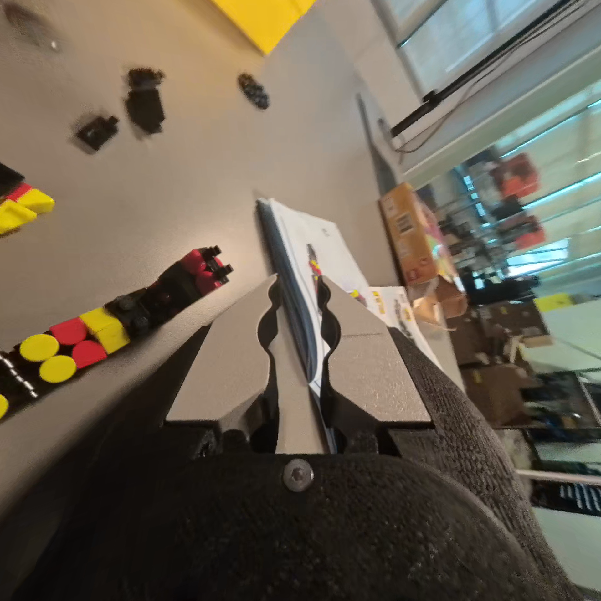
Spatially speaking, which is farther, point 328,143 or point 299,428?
point 328,143

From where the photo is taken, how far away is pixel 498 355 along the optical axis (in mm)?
2240

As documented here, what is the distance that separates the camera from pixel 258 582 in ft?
0.125

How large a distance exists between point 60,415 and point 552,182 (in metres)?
5.800

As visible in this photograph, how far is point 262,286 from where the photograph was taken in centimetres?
12.0

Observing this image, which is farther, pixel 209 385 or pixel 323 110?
pixel 323 110

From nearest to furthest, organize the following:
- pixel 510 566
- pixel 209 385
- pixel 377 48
pixel 510 566, pixel 209 385, pixel 377 48

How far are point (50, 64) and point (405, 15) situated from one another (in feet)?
10.647

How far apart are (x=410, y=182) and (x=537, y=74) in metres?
1.343

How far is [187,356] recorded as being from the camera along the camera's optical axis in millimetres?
83

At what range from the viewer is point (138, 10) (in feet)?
0.528

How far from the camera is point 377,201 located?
40.2 cm

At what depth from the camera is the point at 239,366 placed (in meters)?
0.079

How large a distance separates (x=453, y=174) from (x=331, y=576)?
4.501m

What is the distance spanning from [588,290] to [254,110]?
685.3cm

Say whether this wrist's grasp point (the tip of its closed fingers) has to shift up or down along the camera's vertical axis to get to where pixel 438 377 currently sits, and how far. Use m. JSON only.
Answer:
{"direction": "down", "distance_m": 0.036}

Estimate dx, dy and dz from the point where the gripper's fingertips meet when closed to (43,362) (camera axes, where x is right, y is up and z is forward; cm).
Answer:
(-7.7, -3.2, -7.7)

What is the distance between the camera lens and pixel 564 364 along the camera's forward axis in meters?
4.545

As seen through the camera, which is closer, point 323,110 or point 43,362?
point 43,362

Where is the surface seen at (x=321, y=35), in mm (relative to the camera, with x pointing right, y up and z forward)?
(40, 500, 476)

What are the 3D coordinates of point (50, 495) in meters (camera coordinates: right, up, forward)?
(-0.073, -0.057, 0.074)

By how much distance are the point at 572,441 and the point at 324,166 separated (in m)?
6.485

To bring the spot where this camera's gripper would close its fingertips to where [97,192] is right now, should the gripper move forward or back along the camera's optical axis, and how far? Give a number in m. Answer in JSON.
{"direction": "back", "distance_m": 0.044}

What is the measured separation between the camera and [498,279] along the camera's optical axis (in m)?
4.733

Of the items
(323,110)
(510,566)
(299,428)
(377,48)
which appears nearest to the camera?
(510,566)

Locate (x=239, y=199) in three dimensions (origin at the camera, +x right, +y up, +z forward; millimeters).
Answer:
(-41, 69, 172)

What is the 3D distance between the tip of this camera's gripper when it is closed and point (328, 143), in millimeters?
259
